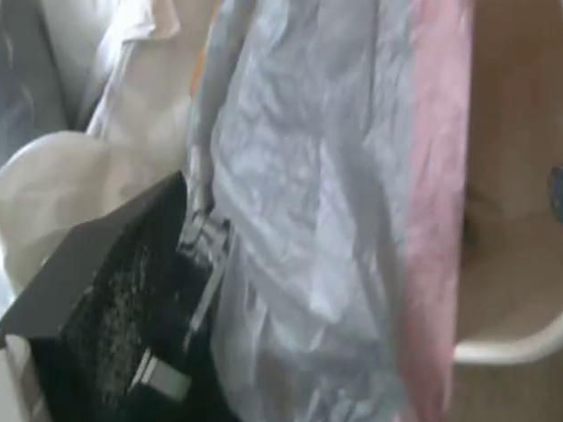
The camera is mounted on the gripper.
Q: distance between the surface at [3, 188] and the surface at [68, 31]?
228 mm
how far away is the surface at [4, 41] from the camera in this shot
486 mm
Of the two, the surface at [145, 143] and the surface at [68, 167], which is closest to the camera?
the surface at [68, 167]
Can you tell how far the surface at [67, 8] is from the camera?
529 mm
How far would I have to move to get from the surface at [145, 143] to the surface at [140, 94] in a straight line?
41 mm
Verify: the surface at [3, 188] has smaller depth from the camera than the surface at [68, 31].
yes
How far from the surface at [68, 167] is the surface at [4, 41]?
178 mm
